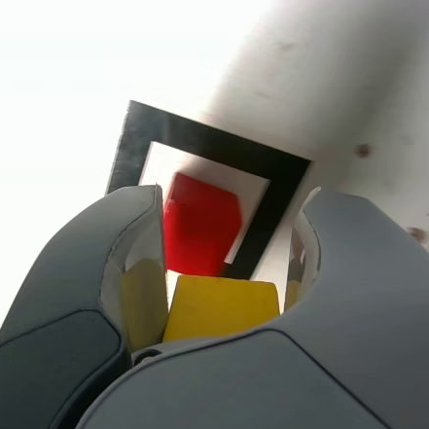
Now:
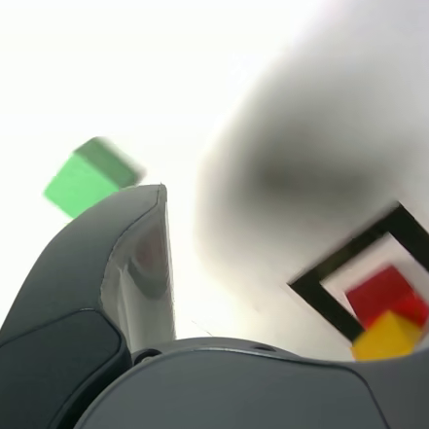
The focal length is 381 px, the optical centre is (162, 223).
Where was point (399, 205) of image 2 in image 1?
[136, 104]
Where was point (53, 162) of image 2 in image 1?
out of view
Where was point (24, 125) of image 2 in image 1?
out of view
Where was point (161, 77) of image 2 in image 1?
out of view
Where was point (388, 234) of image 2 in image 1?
[150, 143]
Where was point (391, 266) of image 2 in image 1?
[178, 176]
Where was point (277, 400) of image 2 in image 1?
on the gripper
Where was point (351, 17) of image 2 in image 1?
out of view
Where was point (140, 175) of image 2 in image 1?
out of view
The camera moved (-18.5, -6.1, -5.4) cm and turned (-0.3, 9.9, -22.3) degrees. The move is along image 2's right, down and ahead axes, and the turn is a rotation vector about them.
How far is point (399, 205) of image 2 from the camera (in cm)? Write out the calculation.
In image 1: (136, 104)
Lens distortion: small
Corrected for the turn = (136, 104) rotated by (0.3, -9.9, 22.3) degrees = (119, 86)
Parallax in x = 119 - 399 = -280 px
Pixels from centre = 119 - 162 = -43 px
Depth = (focal length * move right - pixels from centre * move ahead) / parallax = (381 * (-18.5) - (-43) * (-5.4)) / (-280) = (-7048.5 - 232.2) / (-280) = -7280.7 / (-280) = 26.0 cm
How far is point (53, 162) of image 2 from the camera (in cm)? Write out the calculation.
In image 1: out of view, so can't triangulate
Depth by eye: about 27.7 cm
